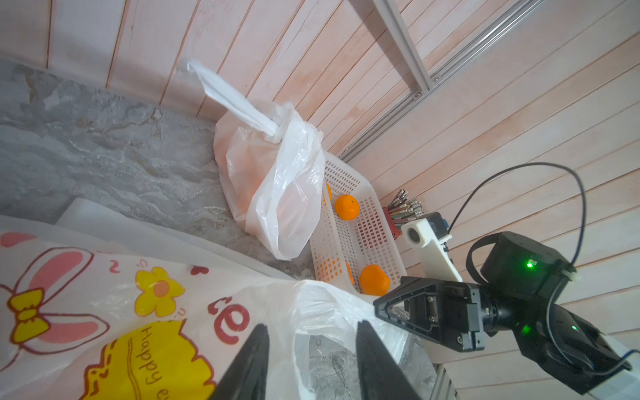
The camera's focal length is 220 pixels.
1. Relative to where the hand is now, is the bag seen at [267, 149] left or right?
left
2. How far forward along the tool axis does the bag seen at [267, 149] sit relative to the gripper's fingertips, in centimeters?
26.7
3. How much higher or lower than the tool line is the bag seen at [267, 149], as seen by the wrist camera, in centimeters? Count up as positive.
0.7
